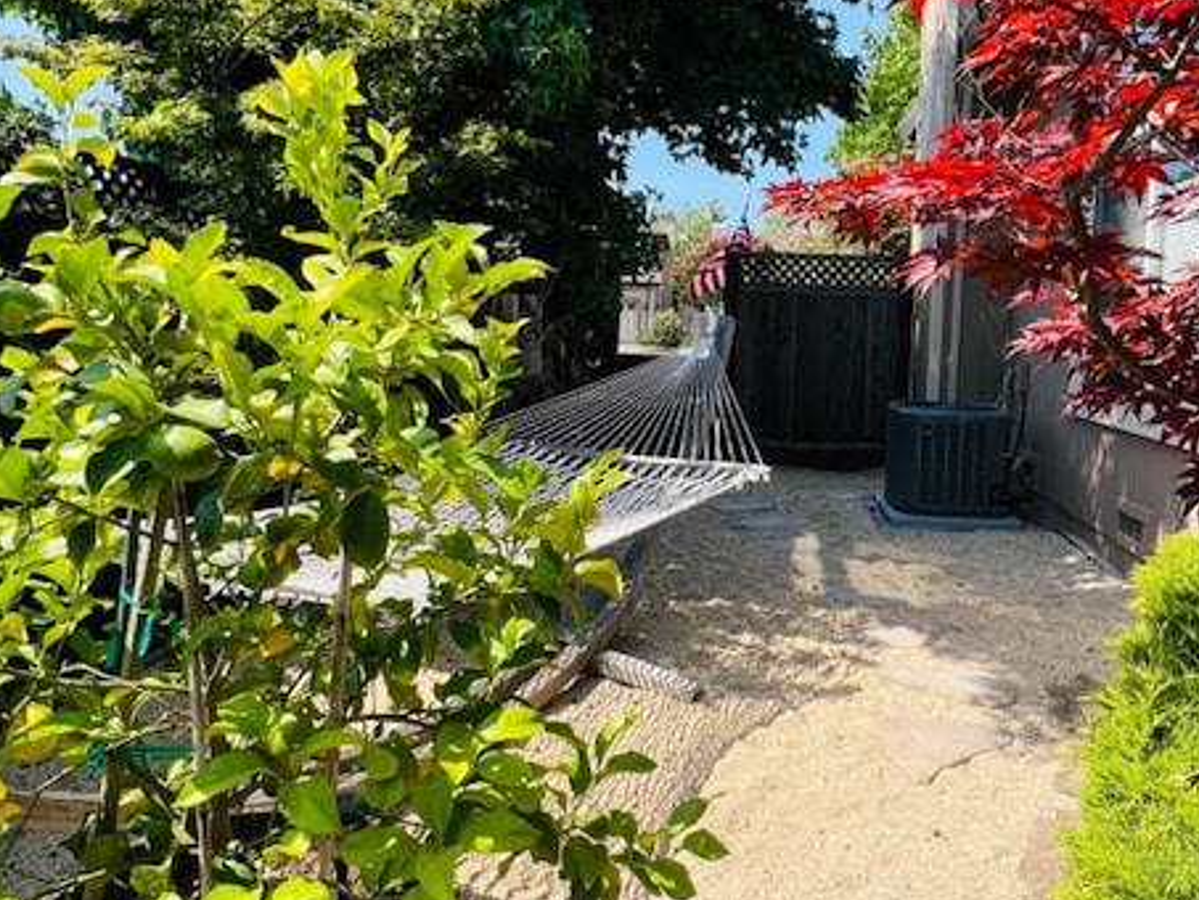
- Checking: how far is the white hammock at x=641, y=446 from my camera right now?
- 4.2 m
